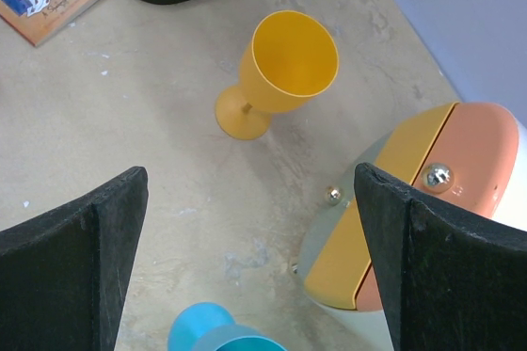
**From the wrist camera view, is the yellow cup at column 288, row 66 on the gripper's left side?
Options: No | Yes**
No

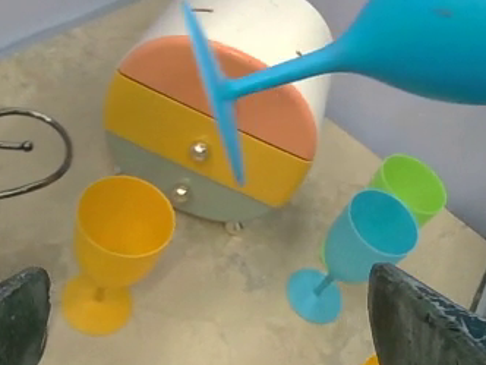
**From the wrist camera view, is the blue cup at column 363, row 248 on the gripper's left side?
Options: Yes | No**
No

